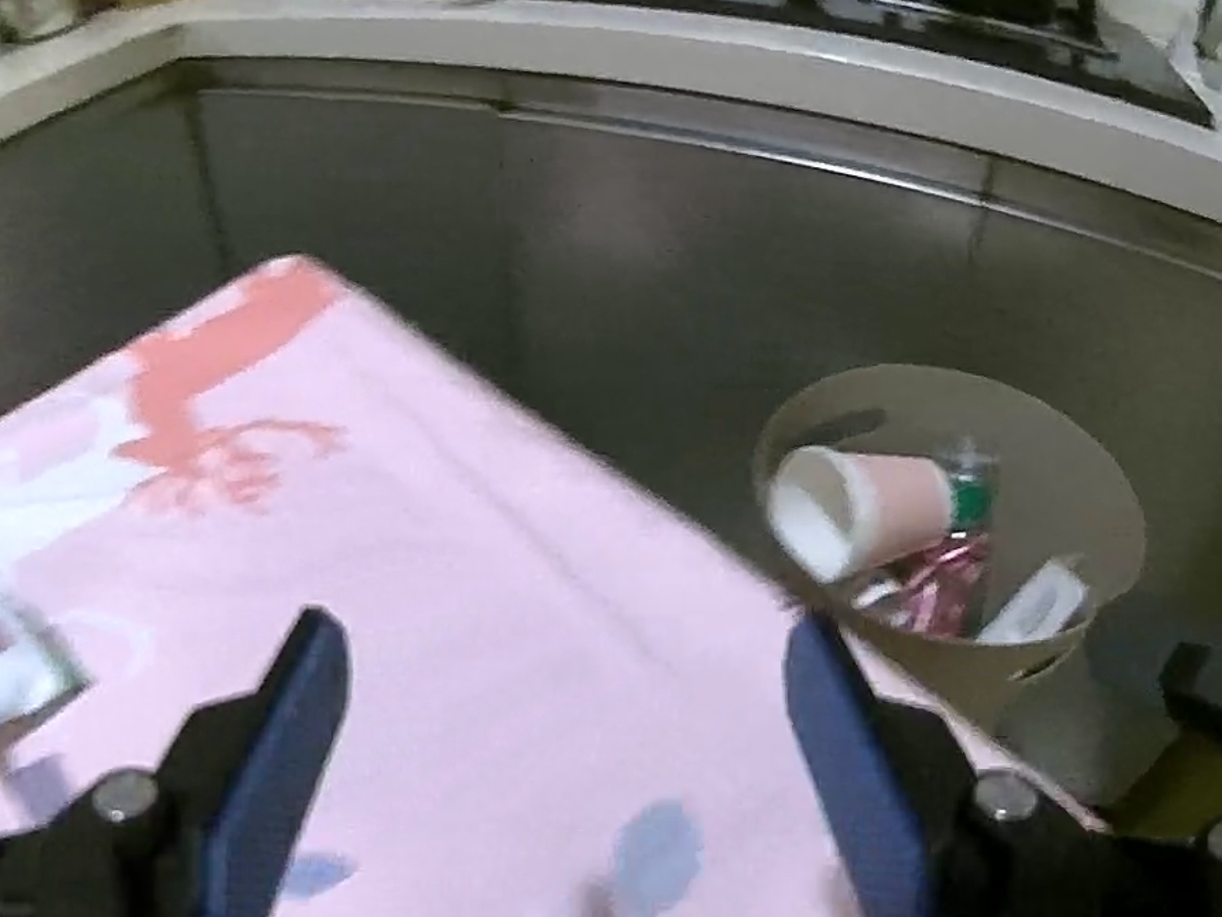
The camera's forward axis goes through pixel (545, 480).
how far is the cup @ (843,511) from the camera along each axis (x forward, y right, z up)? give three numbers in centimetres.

(40.1, 13.7, -4.0)

